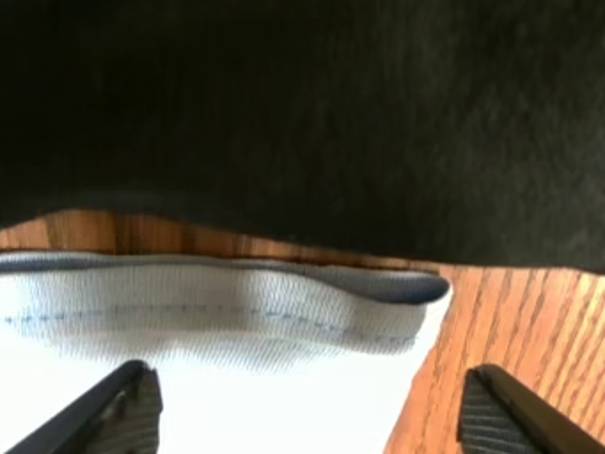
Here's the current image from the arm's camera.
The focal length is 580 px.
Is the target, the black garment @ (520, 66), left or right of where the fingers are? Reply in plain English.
To line up with the black garment @ (520, 66), the gripper must shift right.
